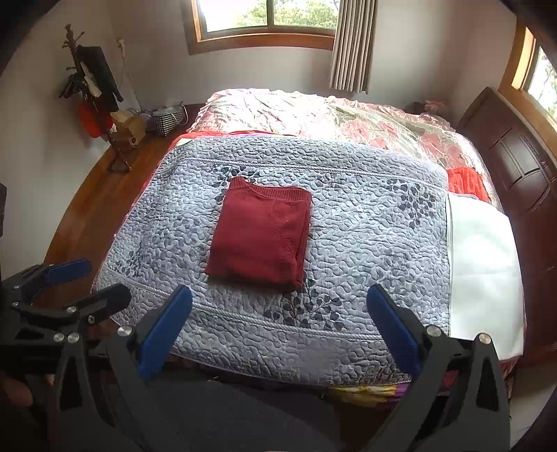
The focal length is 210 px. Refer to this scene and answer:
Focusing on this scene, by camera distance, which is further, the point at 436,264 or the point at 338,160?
the point at 338,160

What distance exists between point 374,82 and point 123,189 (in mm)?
2576

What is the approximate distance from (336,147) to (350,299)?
48.6cm

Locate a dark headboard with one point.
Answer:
(515, 167)

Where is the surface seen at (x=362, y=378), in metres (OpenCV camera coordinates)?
(0.198, 0.364, 0.391)

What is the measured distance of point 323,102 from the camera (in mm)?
1279

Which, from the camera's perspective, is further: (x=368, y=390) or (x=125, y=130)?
(x=125, y=130)

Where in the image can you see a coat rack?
[87,95]

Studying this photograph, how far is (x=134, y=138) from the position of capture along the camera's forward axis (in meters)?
1.856

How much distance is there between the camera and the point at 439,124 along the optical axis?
1.106 m

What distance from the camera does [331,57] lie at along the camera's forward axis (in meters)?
1.398

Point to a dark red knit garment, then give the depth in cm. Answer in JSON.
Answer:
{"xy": [261, 233], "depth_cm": 52.6}

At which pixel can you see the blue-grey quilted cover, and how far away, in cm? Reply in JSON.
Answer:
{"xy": [366, 243], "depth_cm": 53.4}

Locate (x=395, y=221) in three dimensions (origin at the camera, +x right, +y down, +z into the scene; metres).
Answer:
(0.333, -0.016, 0.551)

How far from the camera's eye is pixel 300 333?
451mm

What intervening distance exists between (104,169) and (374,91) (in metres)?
2.925

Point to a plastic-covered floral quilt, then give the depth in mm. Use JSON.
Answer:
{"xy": [331, 115], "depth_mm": 1215}

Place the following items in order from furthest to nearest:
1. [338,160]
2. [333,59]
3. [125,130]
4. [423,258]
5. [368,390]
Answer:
[125,130] > [333,59] > [338,160] > [423,258] > [368,390]

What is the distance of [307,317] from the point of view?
18.29 inches

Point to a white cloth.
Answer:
(484,271)

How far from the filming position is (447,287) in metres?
0.475

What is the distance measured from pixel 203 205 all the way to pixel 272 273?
0.992 feet

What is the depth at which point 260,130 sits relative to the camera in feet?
3.717
